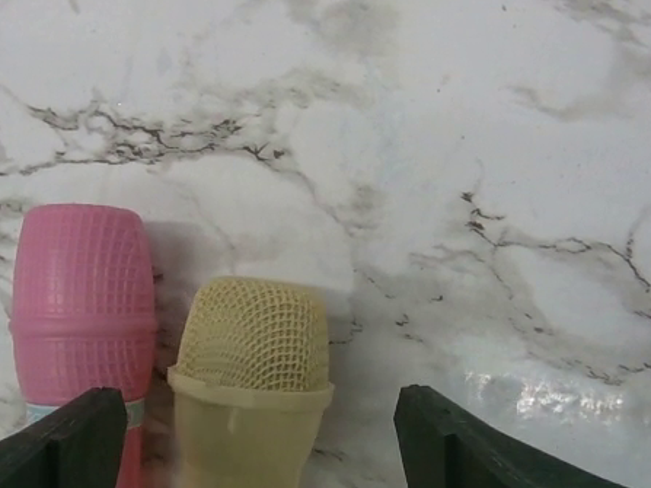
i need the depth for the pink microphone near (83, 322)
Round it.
Roughly 17cm from the viewpoint.

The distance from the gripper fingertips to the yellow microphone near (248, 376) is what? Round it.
1cm in a straight line.

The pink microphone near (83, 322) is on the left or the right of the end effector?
That's left.

